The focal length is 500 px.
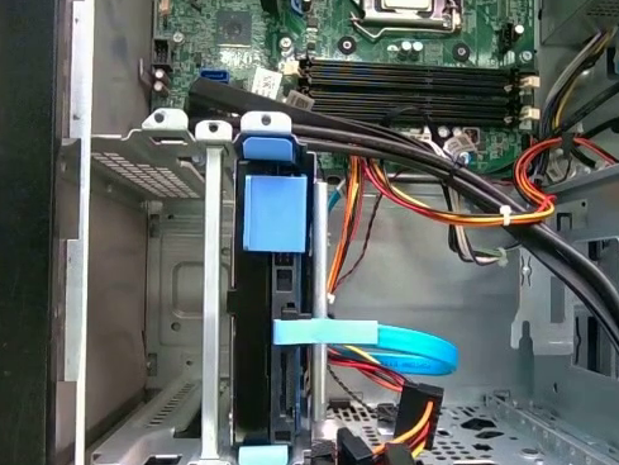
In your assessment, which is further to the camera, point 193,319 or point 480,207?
point 193,319

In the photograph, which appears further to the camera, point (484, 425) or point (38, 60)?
point (484, 425)

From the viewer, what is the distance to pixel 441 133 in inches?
12.27

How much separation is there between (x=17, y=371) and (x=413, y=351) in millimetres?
122

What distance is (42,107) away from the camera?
0.156m

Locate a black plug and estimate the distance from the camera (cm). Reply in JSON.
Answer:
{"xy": [353, 461], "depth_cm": 13.6}

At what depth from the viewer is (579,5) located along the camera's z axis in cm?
29.7

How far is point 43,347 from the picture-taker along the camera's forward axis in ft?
0.494

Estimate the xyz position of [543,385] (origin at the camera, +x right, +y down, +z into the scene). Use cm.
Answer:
(14.8, 9.6, 30.2)

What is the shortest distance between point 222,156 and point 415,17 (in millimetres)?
207

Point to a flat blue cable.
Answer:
(395, 342)

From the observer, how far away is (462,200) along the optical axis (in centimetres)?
27.4

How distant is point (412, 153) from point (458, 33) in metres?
0.123

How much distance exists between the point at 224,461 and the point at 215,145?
0.109 m

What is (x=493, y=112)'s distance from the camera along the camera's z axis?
0.320 m

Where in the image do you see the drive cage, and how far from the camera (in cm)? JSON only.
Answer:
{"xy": [118, 337], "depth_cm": 25.4}

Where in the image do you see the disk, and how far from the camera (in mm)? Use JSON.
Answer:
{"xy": [266, 337], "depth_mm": 174}

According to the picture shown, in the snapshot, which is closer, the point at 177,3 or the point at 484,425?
the point at 484,425

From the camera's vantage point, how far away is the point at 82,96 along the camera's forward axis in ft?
0.539

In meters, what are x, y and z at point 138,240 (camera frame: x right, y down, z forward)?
(-0.102, 0.005, 0.303)

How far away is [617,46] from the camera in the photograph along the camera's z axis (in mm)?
337
